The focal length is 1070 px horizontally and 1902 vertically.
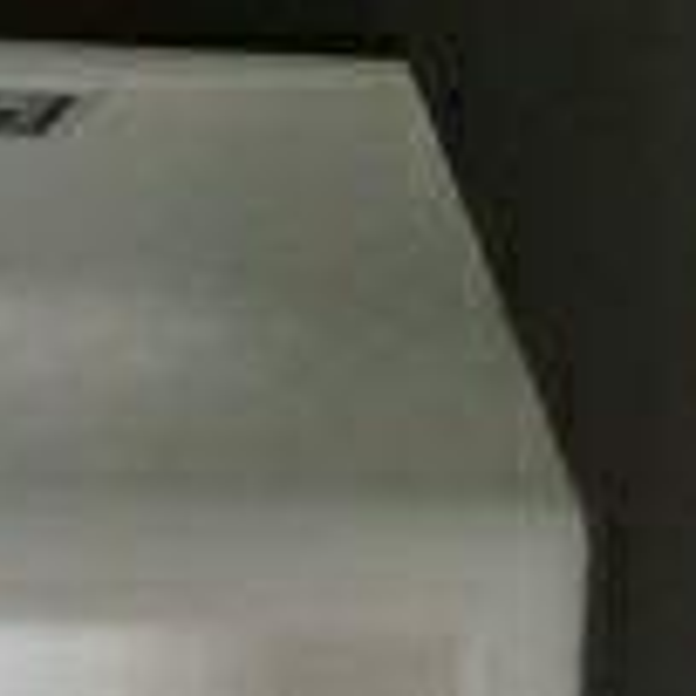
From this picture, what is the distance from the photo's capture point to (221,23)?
0.563 ft

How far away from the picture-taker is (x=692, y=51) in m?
0.17

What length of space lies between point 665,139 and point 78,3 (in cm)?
9.5

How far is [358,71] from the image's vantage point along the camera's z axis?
171mm

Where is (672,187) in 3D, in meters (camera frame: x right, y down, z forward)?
(0.054, -0.015, 0.178)

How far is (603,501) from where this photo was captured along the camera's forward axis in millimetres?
186

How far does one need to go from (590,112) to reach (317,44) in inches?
1.77

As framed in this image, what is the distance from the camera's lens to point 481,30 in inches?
6.82

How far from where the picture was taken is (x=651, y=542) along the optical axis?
18.8 centimetres

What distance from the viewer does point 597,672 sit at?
0.19 meters

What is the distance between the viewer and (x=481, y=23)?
6.82 inches

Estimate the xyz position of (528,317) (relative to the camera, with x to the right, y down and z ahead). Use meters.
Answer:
(0.030, -0.003, 0.181)

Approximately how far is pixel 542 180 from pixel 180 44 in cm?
6.0

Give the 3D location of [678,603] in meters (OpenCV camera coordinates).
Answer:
(0.059, 0.026, 0.189)

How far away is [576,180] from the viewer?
0.18m
